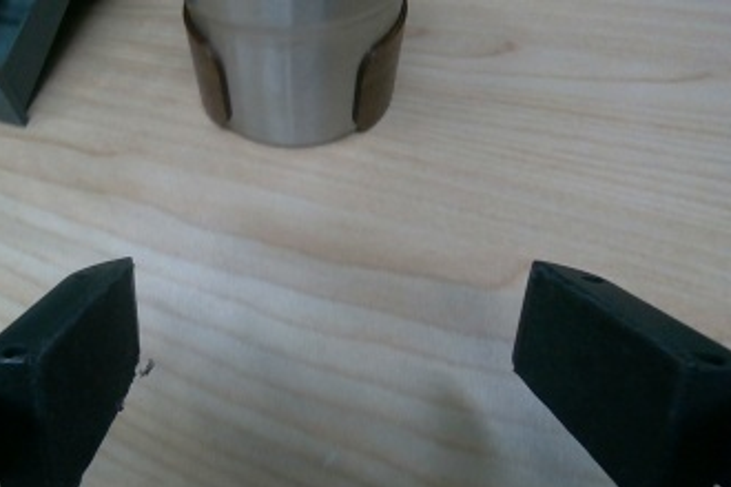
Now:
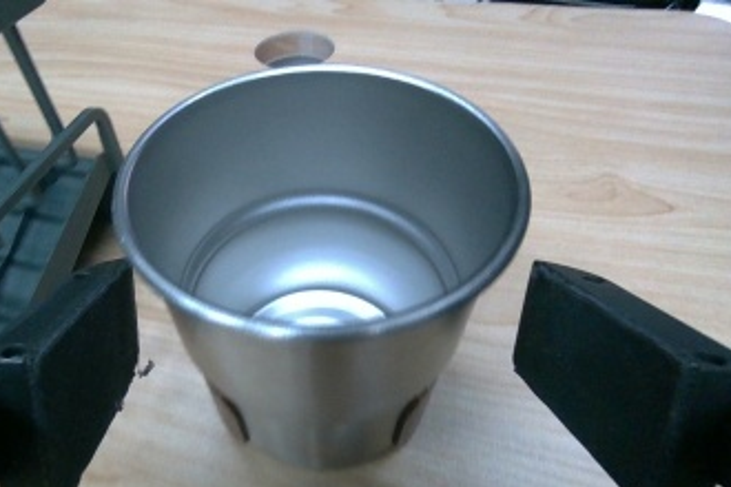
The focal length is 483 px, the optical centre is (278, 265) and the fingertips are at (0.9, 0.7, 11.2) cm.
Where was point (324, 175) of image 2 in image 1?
out of view
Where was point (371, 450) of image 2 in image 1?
[334, 123]
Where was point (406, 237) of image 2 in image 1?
out of view
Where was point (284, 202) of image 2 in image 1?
out of view
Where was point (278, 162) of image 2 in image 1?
out of view
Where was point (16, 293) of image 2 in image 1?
[21, 0]
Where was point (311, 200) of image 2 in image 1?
out of view
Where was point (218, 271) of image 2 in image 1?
out of view
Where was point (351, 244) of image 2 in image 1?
out of view
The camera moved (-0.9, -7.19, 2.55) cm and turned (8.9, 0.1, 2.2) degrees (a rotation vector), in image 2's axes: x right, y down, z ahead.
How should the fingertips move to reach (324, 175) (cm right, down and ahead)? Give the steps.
In image 1: out of view, so can't triangulate
Depth by eye ≈ 13.5 cm
Right of the camera = (x - centre x) · depth / focal length = (324 - 278) · 13.5 / 483 = 1.3 cm
Down from the camera = (y - centre y) · depth / focal length = (175 - 265) · 13.5 / 483 = -2.5 cm
From the fingertips = (right, down, depth) - fingertips = (1.3, -2.5, 13.5) - (0.9, 0.7, 11.2) = (0.4, -3.2, 2.3) cm
Between the fingers? no
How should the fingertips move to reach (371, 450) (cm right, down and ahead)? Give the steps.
In image 1: (334, 123)
Lens distortion: small
With the camera's turn undone = (334, 123) rotated by (-8.9, -0.1, -2.2) degrees = (327, 200)
Parallax in y = 200 - 450 = -250 px
Pixels from centre = 200 - 265 = -65 px
Depth = (focal length · move down - pixels from centre · move ahead) / parallax = (483 · (-7.19) - (-65) · 2.55) / (-250) = (-3472.77 - (-165.75)) / (-250) = -3307.02 / (-250) = 13.2 cm
Right of the camera = (x - centre x) · depth / focal length = (371 - 278) · 13.2 / 483 = 2.5 cm
Down from the camera = (y - centre y) · depth / focal length = (450 - 265) · 13.2 / 483 = 5.1 cm
From the fingertips = (right, down, depth) - fingertips = (2.5, 5.1, 13.2) - (0.9, 0.7, 11.2) = (1.6, 4.4, 2.0) cm
Between the fingers? no
